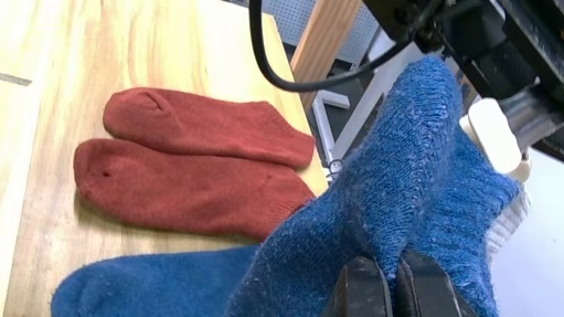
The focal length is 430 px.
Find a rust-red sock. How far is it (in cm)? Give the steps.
Pixel: (162, 119)
Opposite edges: (104, 113), (313, 139)
Span in pixels = sqrt((313 - 104)^2 + (139 - 113)^2) = 211 px
Real span ≈ 19.5 cm
Depth = focal length * real span / span in pixels = 430 * 19.5 / 211 = 39.7 cm
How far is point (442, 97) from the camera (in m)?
0.109
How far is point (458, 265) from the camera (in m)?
0.110
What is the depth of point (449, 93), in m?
0.111
